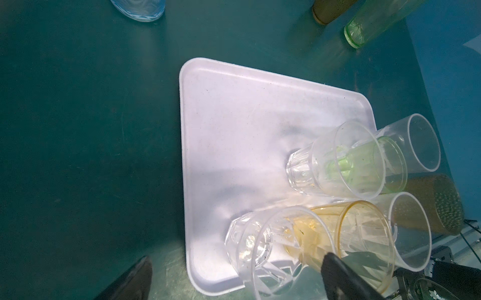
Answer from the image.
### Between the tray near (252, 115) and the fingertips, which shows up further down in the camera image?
the fingertips

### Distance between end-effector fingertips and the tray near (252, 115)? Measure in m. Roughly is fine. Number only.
0.19

